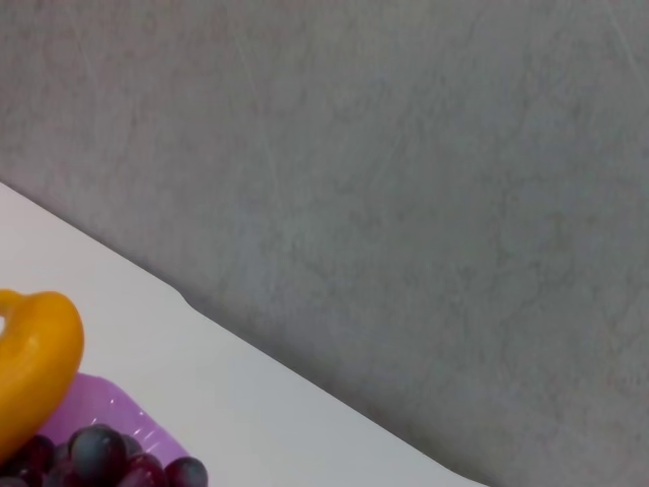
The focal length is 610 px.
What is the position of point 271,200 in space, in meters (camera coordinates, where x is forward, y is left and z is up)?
(0.677, 0.066, 0.049)

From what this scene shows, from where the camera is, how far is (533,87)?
55.6 cm

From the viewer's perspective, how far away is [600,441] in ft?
1.72

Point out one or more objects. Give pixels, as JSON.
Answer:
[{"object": "banana", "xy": [31, 356]}]

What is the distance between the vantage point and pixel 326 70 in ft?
2.13

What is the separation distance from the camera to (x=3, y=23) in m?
0.87

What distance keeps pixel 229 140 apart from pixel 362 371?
299 mm

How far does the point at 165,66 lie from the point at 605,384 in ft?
1.93

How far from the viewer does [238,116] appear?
69.7 cm

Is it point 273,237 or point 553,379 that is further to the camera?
point 273,237

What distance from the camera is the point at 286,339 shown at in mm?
666

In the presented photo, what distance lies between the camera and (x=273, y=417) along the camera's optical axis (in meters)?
0.51

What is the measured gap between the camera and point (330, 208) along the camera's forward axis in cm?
64.4

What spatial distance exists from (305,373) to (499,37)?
0.39 metres

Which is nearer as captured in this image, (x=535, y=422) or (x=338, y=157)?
(x=535, y=422)

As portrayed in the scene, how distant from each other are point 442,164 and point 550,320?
0.569 feet

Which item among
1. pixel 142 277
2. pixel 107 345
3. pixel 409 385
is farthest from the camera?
pixel 142 277

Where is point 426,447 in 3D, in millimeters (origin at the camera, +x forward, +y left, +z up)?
(597, -92, -197)
